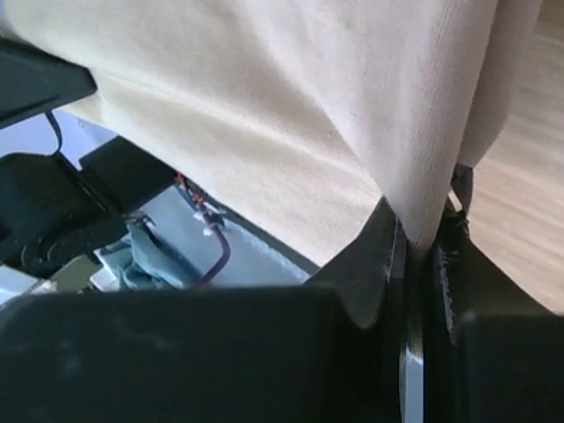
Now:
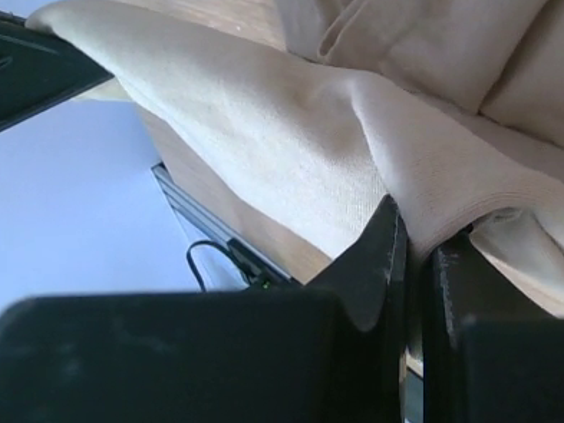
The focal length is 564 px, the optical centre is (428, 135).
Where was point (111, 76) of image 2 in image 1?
moved
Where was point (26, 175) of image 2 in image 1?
out of view
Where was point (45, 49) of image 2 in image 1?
moved
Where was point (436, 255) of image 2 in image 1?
on the gripper
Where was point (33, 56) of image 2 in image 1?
moved
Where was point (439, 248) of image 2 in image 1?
on the gripper
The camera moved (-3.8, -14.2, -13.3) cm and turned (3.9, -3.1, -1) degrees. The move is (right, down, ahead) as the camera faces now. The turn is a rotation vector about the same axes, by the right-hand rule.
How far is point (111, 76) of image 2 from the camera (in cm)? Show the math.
Match in image 1: it moved, so can't triangulate
Depth by eye ≈ 23.3 cm
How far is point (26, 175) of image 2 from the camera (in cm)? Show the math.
Match in image 1: out of view, so can't triangulate
Depth by eye ≈ 69.4 cm
